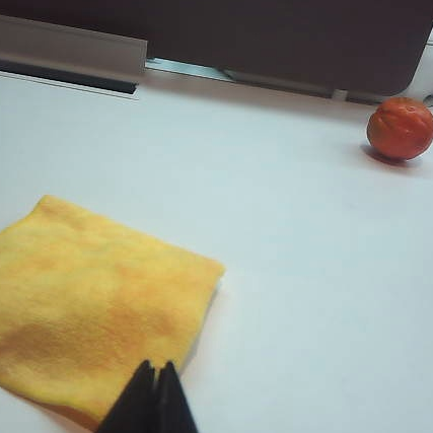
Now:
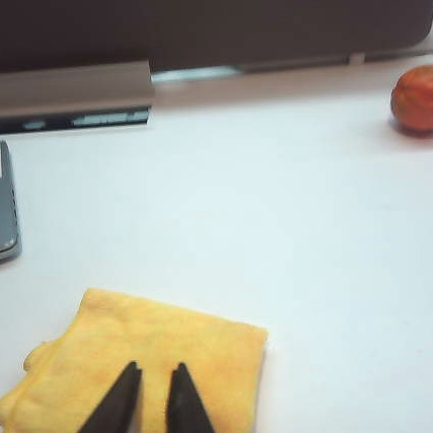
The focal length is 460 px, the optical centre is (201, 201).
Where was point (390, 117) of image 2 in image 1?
[364, 142]
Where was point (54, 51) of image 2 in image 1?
[56, 8]
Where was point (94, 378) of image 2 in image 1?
[38, 264]
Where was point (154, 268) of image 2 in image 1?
[117, 202]
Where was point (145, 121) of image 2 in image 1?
[131, 92]
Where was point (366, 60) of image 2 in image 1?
[347, 99]
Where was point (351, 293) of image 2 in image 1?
[310, 261]
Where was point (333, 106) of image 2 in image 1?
[312, 124]
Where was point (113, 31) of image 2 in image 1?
[120, 5]
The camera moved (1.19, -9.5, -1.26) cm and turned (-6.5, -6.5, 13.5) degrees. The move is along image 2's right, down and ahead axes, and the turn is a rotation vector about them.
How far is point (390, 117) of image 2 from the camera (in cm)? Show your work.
In image 1: (364, 142)
Lens distortion: small
With the camera's turn undone = (364, 142) rotated by (6.5, 6.5, -13.5) degrees = (404, 38)
Parallax in y = 38 - 117 = -79 px
Pixels from centre = 38 - 201 = -163 px
Depth = (focal length · move down - pixels from centre · move ahead) / parallax = (460 · (-9.5) - (-163) · (-1.26)) / (-79) = (-4370 - 205.38) / (-79) = -4575.38 / (-79) = 57.9 cm
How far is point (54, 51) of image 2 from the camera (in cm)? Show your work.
In image 1: (56, 8)
Lens distortion: small
With the camera's turn undone = (56, 8) rotated by (6.5, 6.5, -13.5) degrees = (58, -13)
Parallax in y = -13 - 51 = -64 px
Pixels from centre = -13 - 201 = -214 px
Depth = (focal length · move down - pixels from centre · move ahead) / parallax = (460 · (-9.5) - (-214) · (-1.26)) / (-64) = (-4370 - 269.64) / (-64) = -4639.64 / (-64) = 72.5 cm
